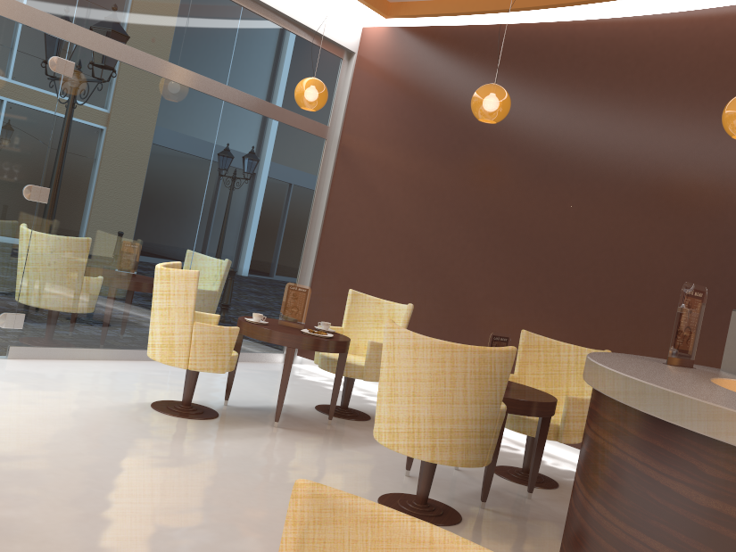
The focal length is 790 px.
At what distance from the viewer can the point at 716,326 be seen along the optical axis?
5830 millimetres

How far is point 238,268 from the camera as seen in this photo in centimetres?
795

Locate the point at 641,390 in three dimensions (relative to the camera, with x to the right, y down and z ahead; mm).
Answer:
(924, 385, 2674)

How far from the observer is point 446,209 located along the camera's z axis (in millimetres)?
7809

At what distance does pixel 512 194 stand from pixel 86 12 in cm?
396

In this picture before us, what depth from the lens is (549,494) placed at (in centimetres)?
534

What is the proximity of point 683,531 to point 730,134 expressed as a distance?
126 inches

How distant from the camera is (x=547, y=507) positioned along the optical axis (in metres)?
5.00

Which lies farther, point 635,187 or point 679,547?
point 635,187

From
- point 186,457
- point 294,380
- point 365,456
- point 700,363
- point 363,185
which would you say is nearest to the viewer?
point 186,457

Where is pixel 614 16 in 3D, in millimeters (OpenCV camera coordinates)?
(2210, -2330, 7054)

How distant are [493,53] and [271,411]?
4063 mm

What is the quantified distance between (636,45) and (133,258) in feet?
15.4

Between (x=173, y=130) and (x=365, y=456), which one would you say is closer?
(x=365, y=456)

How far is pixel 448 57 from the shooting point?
7978mm

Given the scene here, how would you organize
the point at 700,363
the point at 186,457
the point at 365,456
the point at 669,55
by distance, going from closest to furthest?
the point at 186,457
the point at 365,456
the point at 700,363
the point at 669,55

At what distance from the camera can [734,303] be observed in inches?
226

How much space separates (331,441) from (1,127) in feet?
10.9

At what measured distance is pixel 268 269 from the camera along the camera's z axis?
8.30m

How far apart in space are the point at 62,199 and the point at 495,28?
4.32 metres

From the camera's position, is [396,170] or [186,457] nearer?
[186,457]

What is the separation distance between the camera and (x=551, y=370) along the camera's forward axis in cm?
596

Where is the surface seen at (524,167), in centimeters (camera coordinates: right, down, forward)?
(145, -101, 731)
